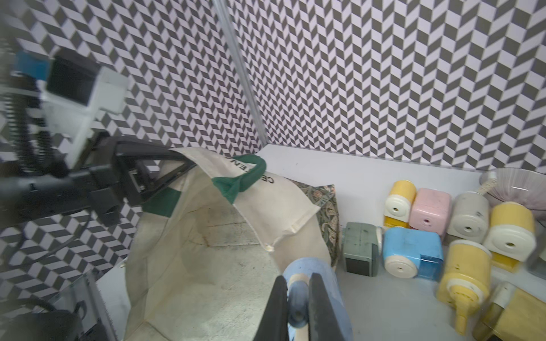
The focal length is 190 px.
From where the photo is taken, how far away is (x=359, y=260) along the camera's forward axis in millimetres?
315

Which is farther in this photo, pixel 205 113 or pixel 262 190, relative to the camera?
pixel 205 113

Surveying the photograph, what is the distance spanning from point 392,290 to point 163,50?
775mm

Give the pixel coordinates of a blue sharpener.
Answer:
(309,266)

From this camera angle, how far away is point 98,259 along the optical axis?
543mm

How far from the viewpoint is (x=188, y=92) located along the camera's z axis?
638 mm

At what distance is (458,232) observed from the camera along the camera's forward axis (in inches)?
11.99

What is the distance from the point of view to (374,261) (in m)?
0.318

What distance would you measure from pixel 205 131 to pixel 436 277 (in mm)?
733

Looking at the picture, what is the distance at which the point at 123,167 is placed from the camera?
19.7 centimetres

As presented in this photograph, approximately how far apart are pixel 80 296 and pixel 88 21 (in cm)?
59.5

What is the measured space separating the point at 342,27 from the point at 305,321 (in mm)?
605

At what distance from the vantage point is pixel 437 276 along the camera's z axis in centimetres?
30.2

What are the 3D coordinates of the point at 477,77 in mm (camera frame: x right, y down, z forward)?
(430, -195, 411)

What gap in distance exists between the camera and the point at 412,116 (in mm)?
516

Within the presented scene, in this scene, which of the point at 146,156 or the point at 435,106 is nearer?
the point at 146,156

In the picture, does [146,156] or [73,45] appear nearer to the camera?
[146,156]

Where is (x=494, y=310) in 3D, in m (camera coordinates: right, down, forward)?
(0.268, 0.158, 0.236)

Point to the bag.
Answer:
(266,212)
